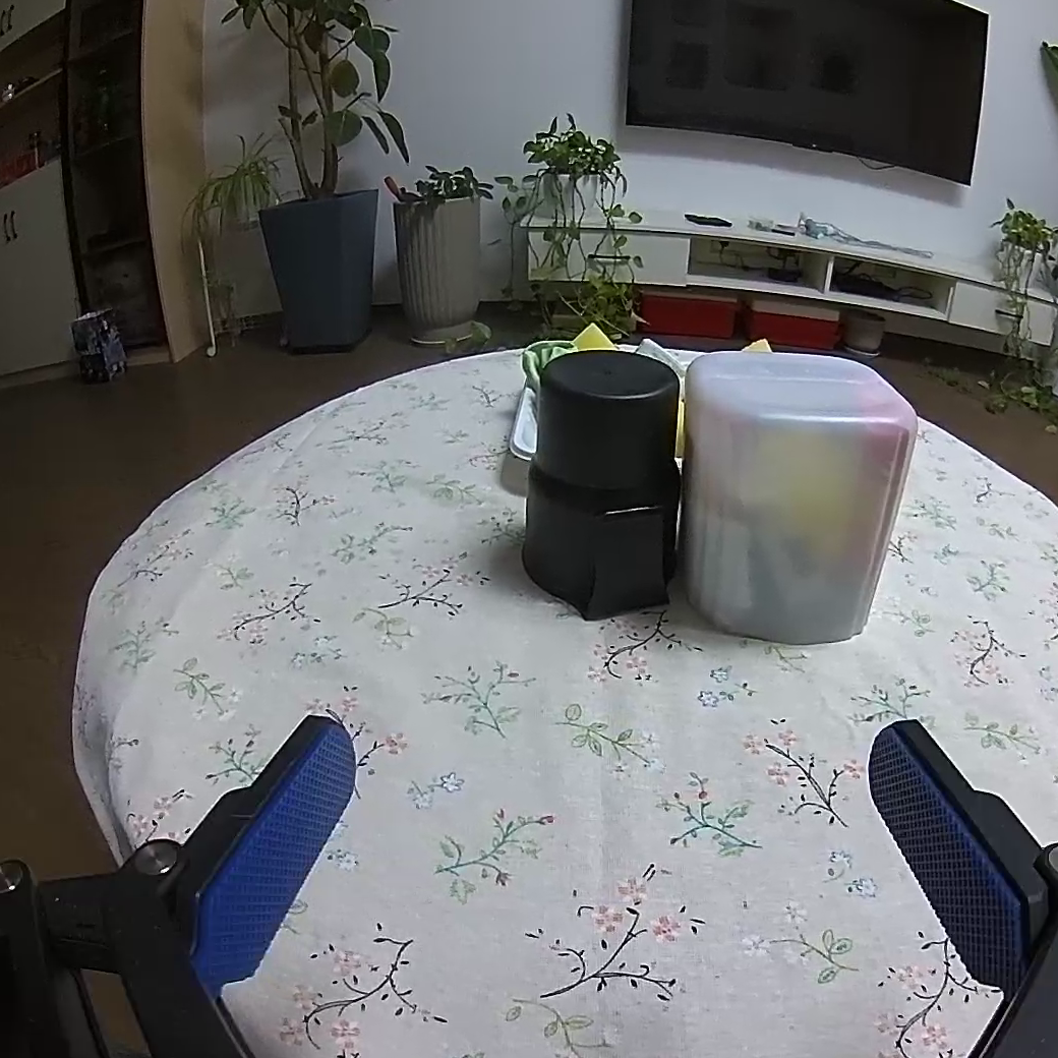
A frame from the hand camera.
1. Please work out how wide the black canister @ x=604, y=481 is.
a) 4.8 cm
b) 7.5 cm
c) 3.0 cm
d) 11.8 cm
b
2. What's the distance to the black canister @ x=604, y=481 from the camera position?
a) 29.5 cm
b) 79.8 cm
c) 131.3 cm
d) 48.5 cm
a
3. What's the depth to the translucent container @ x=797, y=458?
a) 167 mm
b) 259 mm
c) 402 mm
b
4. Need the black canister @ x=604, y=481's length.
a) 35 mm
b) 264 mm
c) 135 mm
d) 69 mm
c
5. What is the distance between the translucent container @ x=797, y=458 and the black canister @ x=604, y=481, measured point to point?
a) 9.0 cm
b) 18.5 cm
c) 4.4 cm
a
